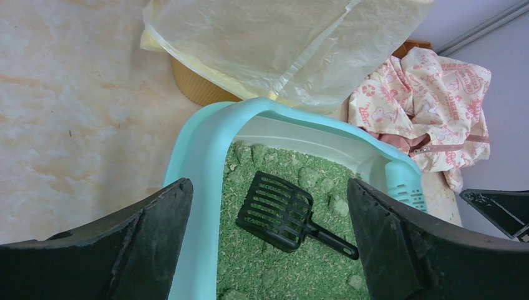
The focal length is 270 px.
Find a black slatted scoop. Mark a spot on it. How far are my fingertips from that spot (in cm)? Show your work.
Where the fingertips would meet: at (268, 185), depth ≈ 14.9 cm
Black slatted scoop: at (274, 217), depth ≈ 40.1 cm
Forward = object depth − fingertip depth = 40.1 − 14.9 = 25.2 cm
Right of the fingertips ≈ 0.9 cm
Down from the fingertips ≈ 8.0 cm
Distance = √(forward² + right² + down²) = √(25.2² + 0.9² + 8.0²) = 26.5 cm
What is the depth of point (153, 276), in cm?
10.0
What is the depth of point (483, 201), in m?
0.389
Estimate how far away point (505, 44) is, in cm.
75.7
